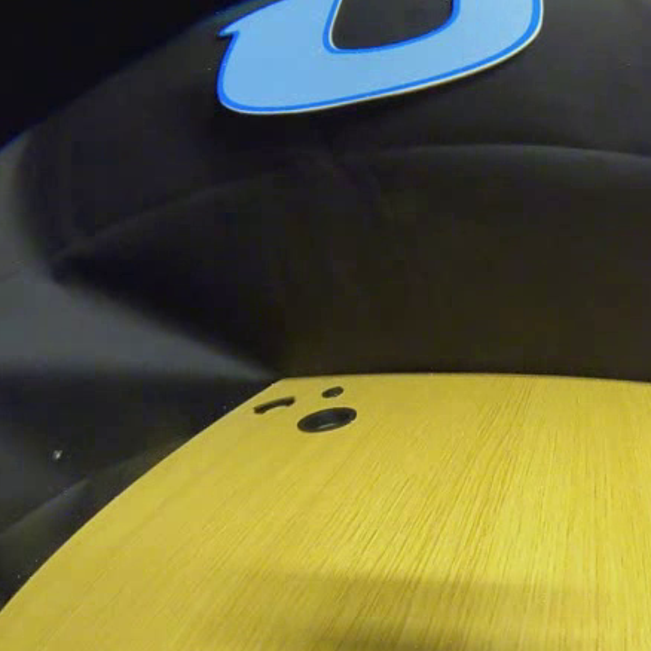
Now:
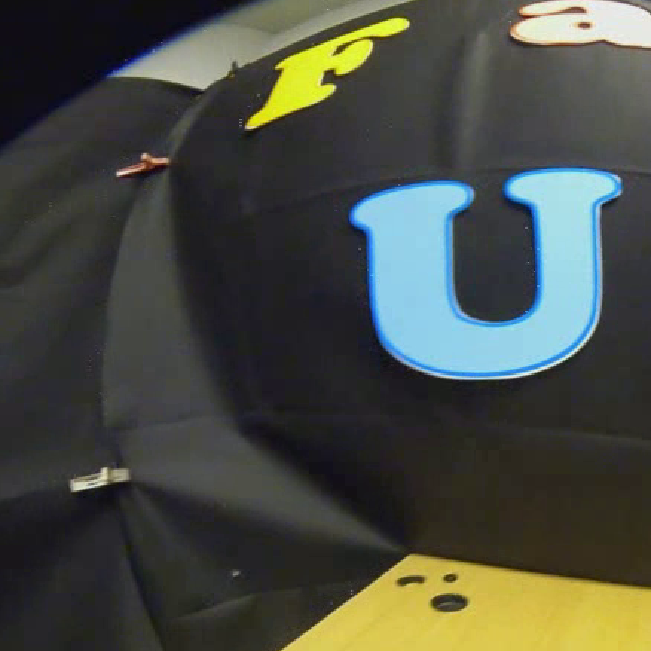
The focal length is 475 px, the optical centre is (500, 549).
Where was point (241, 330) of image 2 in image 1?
[63, 162]
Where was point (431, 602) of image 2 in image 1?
[301, 423]
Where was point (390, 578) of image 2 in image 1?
[246, 408]
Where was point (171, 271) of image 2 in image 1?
out of view
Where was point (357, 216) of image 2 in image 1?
out of view
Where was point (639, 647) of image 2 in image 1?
out of view
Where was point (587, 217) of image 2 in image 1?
out of view
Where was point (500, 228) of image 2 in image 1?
out of view
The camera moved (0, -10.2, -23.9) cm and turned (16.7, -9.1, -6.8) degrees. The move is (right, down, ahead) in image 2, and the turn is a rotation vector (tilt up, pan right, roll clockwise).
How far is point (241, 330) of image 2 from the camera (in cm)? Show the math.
In image 1: (63, 162)
Lens distortion: too large to triangulate
Depth ≈ 59.9 cm
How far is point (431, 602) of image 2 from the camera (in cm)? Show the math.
In image 1: (301, 423)
Lens distortion: too large to triangulate
Depth ≈ 66.0 cm
